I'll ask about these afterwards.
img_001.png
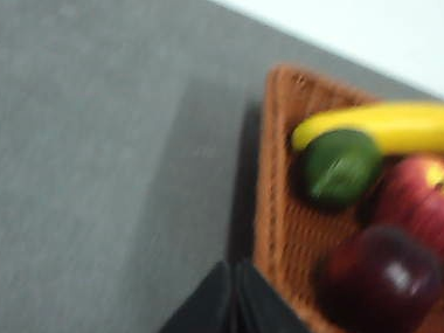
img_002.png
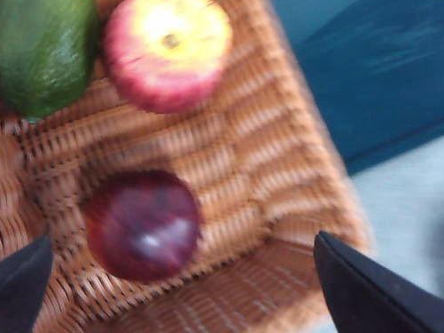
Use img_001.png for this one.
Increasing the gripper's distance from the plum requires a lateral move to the left.
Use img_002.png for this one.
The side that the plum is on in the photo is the left.
